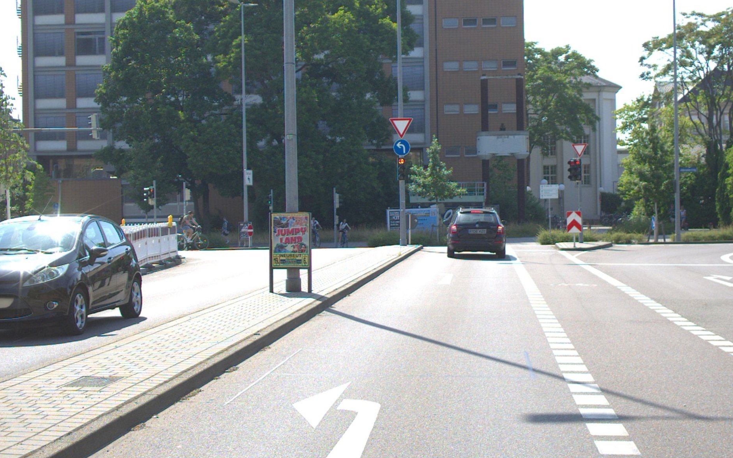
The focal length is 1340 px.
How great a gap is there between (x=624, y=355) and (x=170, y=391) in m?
5.58

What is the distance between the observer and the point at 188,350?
12.9 m

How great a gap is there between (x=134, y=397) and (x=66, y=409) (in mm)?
671

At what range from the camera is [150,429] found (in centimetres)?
901

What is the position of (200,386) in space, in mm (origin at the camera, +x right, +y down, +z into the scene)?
(-1327, 1259, 10760)

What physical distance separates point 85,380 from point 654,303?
41.7 feet

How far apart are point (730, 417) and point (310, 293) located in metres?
11.7

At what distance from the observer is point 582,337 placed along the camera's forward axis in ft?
51.9

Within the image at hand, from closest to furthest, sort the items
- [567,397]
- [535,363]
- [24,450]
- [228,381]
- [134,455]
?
[24,450], [134,455], [567,397], [228,381], [535,363]

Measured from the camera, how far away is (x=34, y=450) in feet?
25.1

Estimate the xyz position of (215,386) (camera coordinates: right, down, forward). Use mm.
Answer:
(-1260, 1314, 11225)

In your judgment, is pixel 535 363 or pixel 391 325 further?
pixel 391 325

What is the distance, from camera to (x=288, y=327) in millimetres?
15317

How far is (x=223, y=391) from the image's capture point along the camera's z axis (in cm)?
1095

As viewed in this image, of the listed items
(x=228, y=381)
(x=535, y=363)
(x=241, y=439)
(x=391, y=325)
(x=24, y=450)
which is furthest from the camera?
(x=391, y=325)

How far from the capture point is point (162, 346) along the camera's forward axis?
13.2m

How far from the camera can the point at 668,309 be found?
20.3m

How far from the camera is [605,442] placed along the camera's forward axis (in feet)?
28.7

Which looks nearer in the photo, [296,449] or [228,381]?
[296,449]

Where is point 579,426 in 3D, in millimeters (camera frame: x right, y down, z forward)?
(1488, 1369, 9380)

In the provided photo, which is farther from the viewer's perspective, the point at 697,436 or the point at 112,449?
the point at 697,436

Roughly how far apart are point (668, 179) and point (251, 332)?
59.6 m

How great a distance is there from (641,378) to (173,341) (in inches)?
186
